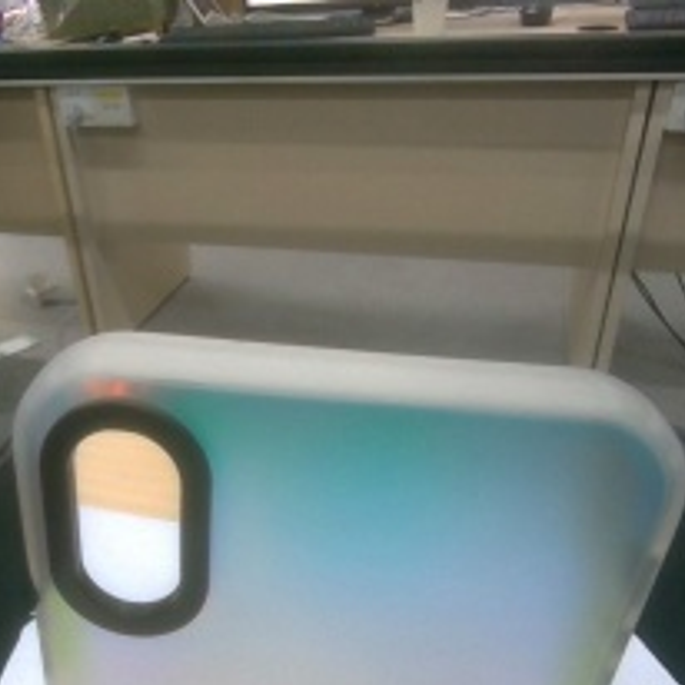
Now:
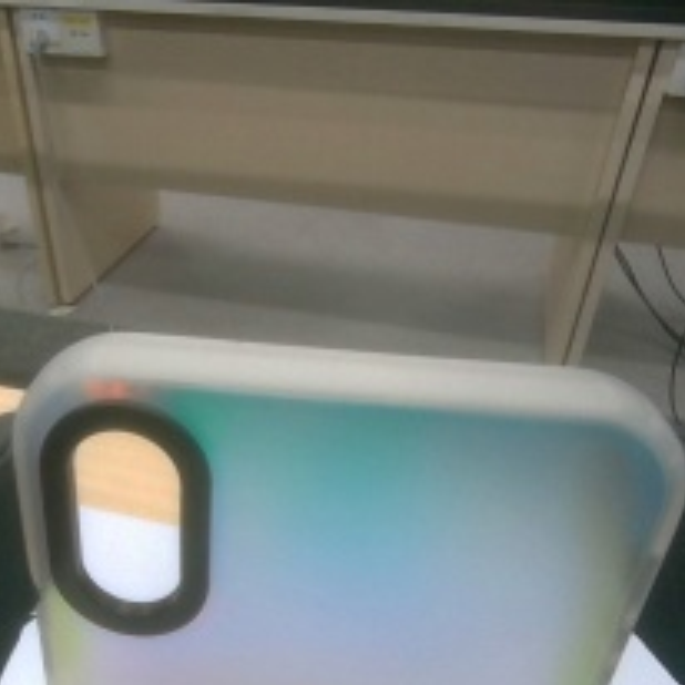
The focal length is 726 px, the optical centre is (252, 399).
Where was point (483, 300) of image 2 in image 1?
[506, 334]
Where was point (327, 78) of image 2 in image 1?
[342, 133]
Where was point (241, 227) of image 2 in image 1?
[268, 275]
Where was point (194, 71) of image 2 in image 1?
[218, 134]
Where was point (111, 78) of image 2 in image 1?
[142, 144]
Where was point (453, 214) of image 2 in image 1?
[470, 252]
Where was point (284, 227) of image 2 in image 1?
[310, 273]
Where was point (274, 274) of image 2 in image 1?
[302, 318]
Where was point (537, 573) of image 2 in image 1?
moved
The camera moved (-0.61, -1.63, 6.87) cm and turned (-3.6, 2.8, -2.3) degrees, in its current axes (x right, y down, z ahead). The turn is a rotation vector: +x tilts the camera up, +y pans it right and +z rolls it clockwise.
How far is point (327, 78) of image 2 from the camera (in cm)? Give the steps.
Same point in image 1: (342, 133)
Lens distortion: small
Without the rotation = (342, 133) rotated by (3.6, -2.8, 2.3) degrees = (320, 85)
Disparity in x = 320 - 327 = -7 px, too small to triangulate
Depth by eye ≈ 134.7 cm
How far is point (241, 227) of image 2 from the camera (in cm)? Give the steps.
Same point in image 1: (268, 275)
Lens distortion: small
Without the rotation = (268, 275) rotated by (3.6, -2.8, 2.3) degrees = (238, 228)
Disparity in x = 238 - 241 = -3 px, too small to triangulate
Depth by eye ≈ 219.9 cm
